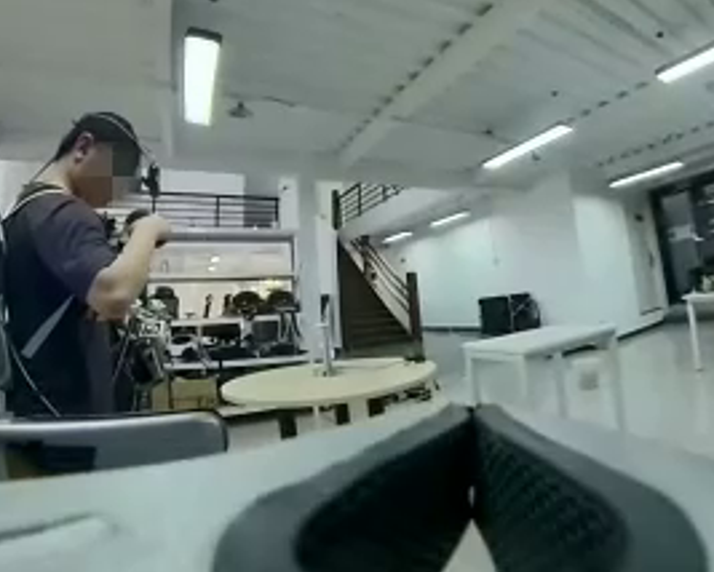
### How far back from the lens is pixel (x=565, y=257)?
around 4693 mm

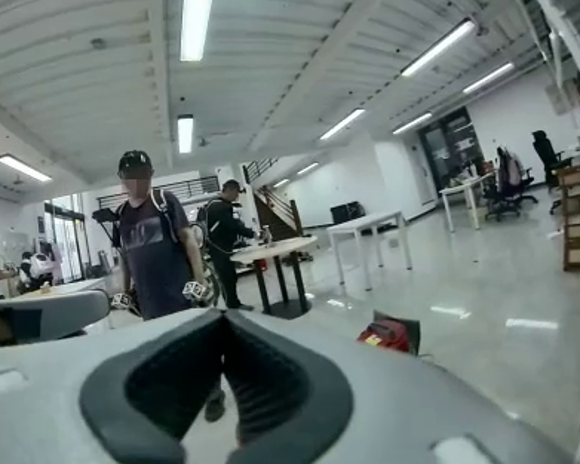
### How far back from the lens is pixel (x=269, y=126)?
around 3906 mm

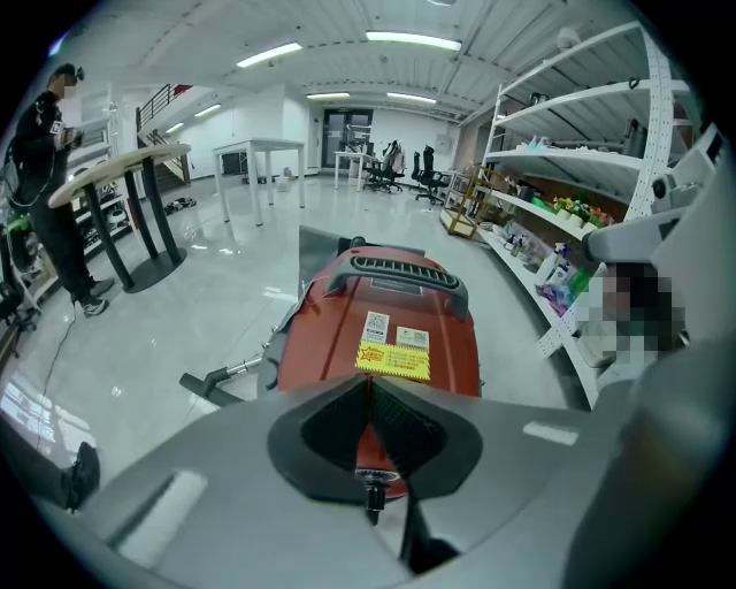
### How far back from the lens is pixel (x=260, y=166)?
around 3953 mm

